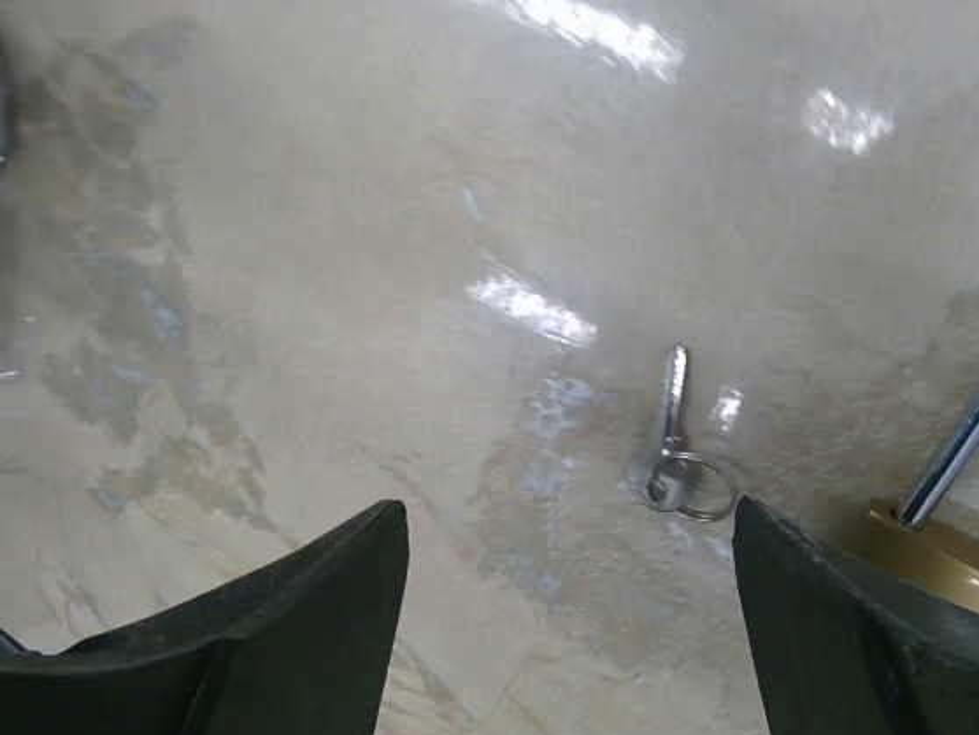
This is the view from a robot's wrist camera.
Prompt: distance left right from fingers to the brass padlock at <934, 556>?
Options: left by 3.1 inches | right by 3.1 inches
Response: right by 3.1 inches

